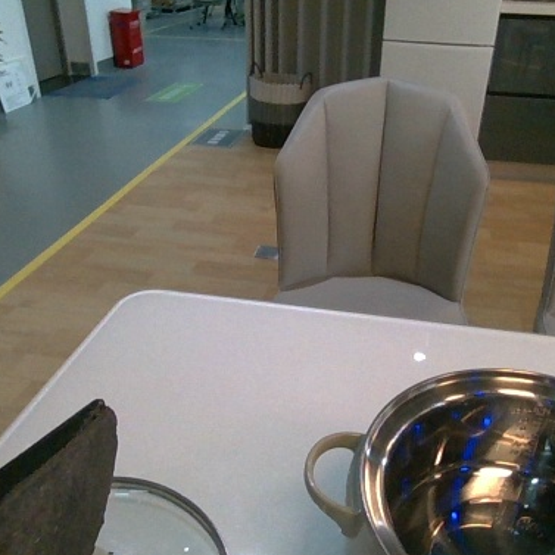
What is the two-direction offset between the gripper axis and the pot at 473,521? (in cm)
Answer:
12.6 cm right, then 30.6 cm down
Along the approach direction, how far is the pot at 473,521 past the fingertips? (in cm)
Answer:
23.4 cm
